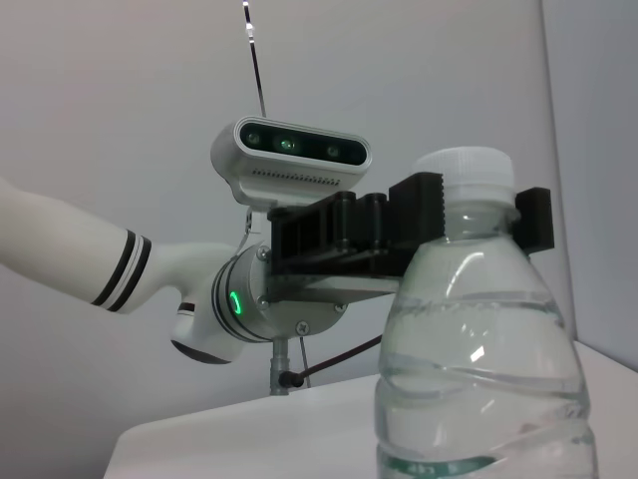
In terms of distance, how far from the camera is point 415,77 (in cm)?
75.3

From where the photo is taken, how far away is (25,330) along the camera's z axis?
0.73 m

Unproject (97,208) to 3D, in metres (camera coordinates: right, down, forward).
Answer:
(-0.270, -0.039, 0.718)

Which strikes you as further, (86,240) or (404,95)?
(404,95)

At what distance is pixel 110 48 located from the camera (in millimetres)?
692

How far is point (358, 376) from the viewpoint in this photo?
0.81 m

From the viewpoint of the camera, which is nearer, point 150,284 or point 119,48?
point 150,284

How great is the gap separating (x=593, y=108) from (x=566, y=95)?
0.172 feet

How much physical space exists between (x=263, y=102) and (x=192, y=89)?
8.4cm

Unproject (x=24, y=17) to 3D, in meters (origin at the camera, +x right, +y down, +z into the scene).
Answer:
(-0.332, -0.247, 0.672)

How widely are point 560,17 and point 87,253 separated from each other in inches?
23.94

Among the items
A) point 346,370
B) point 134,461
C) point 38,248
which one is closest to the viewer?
point 38,248

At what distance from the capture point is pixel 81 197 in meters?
0.71

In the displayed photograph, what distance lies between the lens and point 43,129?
0.69 metres

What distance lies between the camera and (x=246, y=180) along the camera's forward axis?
0.999 ft

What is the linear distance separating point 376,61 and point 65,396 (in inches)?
22.07

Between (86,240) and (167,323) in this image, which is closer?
(86,240)

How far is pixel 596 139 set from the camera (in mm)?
699

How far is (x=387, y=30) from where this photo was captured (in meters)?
0.74

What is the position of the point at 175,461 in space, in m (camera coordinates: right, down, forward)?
(-0.159, 0.234, 0.646)

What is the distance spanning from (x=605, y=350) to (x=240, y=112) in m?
0.54

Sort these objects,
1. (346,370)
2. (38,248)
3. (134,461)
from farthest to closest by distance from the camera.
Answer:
(346,370) → (134,461) → (38,248)

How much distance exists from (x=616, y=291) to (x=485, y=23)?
14.20 inches
